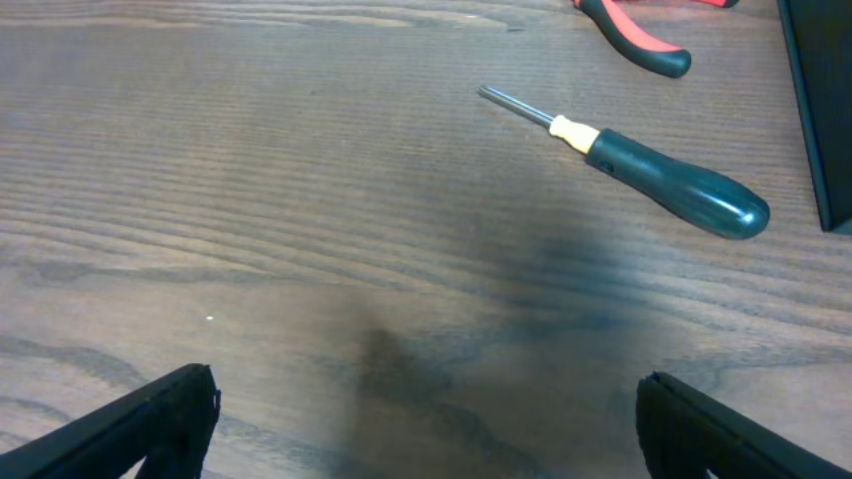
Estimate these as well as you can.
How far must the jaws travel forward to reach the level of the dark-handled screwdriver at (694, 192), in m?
0.101 m
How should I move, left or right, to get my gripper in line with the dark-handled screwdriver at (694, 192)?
right
